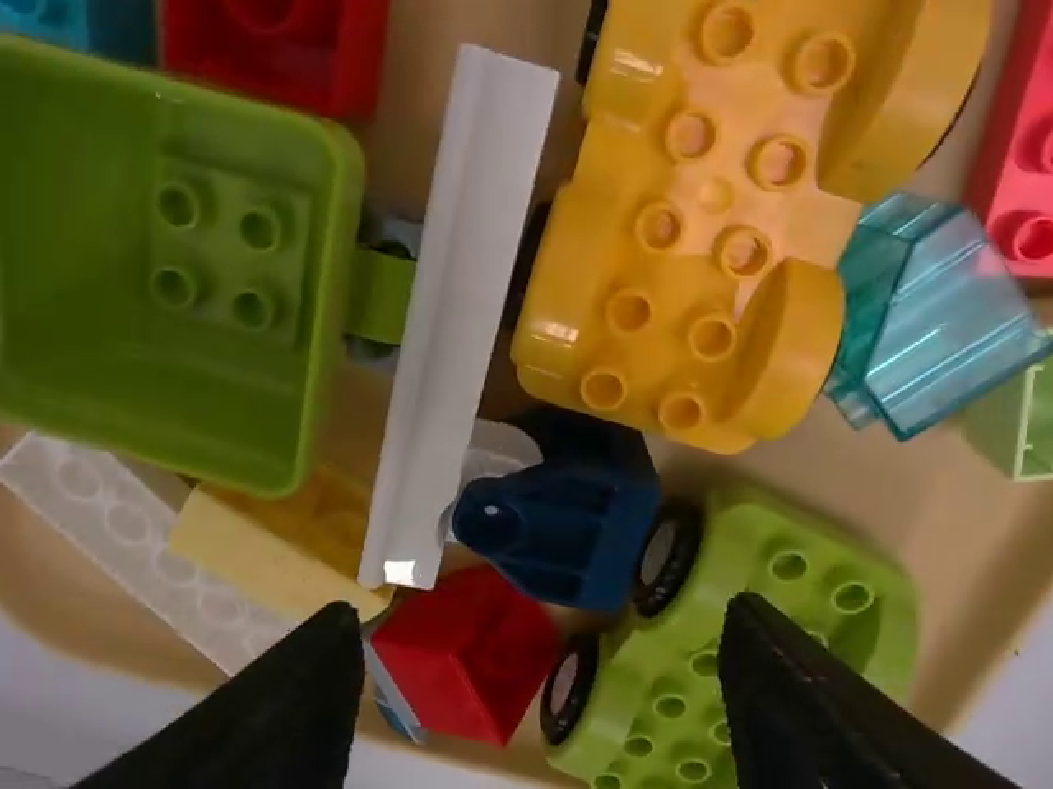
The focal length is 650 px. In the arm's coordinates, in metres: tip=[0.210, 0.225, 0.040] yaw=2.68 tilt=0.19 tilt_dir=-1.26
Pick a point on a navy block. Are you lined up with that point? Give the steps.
Navy block: pixel (568, 516)
Going straight down, the gripper lands at: (567, 515)
Gap right in the image: about 0.000 m
Gap up in the image: about 0.000 m
Image right, in the arm's axes = (cos(yaw), sin(yaw)) = (cos(2.68), sin(2.68)) = (-0.895, 0.445)
Image up, in the arm's axes = (-sin(yaw), cos(yaw)) = (-0.445, -0.895)
Move = gap right * image right + gap up * image up = 0.000 * (-0.895, 0.445) + 0.000 * (-0.445, -0.895) = (0.000, 0.000) m
New position = tip + move = (0.210, 0.225) + (0.000, 0.000) = (0.210, 0.225) m
Length of the move = sqrt(0.000^2 + 0.000^2) = 0.000 m
Lined up (within 0.02 m)? 0.000 < 0.02, so yes
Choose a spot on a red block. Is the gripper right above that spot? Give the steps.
Red block: pixel (471, 655)
Going straight down, the gripper lands at: (567, 515)
Gap right in the image: about -0.025 m
Gap up in the image: about -0.046 m
Image right, in the arm's axes = (cos(yaw), sin(yaw)) = (cos(2.68), sin(2.68)) = (-0.895, 0.445)
Image up, in the arm's axes = (-sin(yaw), cos(yaw)) = (-0.445, -0.895)
Move = gap right * image right + gap up * image up = -0.025 * (-0.895, 0.445) + (-0.046) * (-0.445, -0.895) = (0.043, 0.030) m
New position = tip + move = (0.210, 0.225) + (0.043, 0.030) = (0.253, 0.255) m
Length of the move = sqrt(0.043^2 + 0.030^2) = 0.052 m
Lined up (within 0.02 m)? 0.052 >= 0.02, so no
